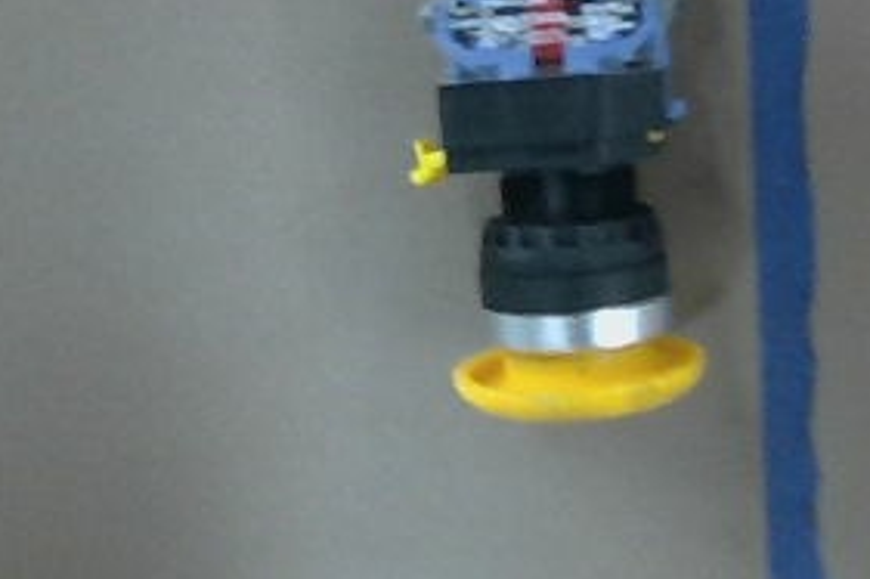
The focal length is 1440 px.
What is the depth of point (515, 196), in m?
0.213
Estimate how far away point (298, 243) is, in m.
0.240
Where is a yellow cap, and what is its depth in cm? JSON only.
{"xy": [509, 385], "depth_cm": 21.5}
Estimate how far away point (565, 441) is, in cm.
24.3
